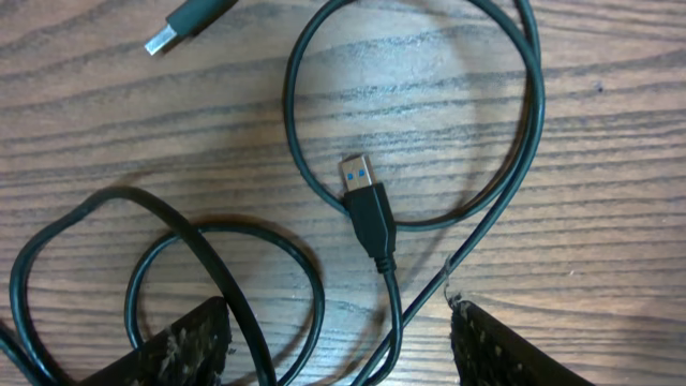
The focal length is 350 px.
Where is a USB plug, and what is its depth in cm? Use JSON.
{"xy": [366, 198], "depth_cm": 14.1}
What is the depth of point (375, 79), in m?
0.142
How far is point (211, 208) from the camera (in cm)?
14.8
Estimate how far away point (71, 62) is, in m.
0.131
